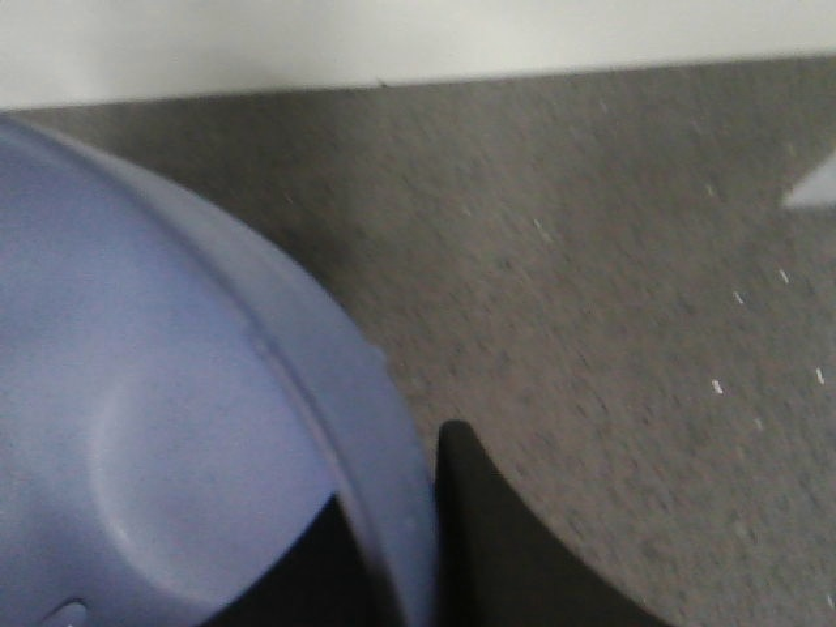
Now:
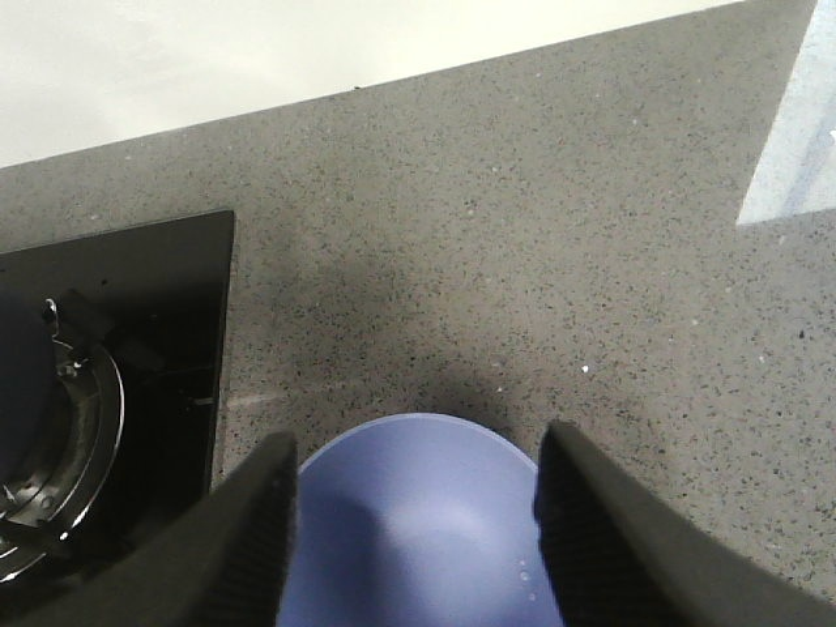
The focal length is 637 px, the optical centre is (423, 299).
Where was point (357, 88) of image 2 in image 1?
[383, 84]
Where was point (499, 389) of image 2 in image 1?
hidden
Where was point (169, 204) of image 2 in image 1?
hidden
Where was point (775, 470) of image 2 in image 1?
out of view
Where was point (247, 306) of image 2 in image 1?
hidden
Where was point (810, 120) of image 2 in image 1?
out of view
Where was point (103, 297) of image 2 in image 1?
hidden
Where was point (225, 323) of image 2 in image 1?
hidden
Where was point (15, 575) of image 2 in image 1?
out of view
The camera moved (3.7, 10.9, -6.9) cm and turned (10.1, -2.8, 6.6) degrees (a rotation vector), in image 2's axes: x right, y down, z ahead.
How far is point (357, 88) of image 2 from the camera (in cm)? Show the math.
Same point in image 1: (383, 84)
Lens distortion: small
With the camera's turn undone = (383, 84) rotated by (-10.1, 2.8, -6.6) degrees = (398, 207)
Shift in y = 207 − 88 = 119 px
Pixels from centre = 207 − 299 = -92 px
Depth = (focal length × move down − pixels from centre × move ahead) ÷ shift = (637 × 10.9 − (-92) × (-6.9)) ÷ 119 = (6943.3 − 634.8) ÷ 119 = 6308.5 ÷ 119 = 53.0 cm
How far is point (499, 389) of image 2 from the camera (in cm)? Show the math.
Same point in image 1: hidden, so can't triangulate
Estimated depth ≈ 38.3 cm
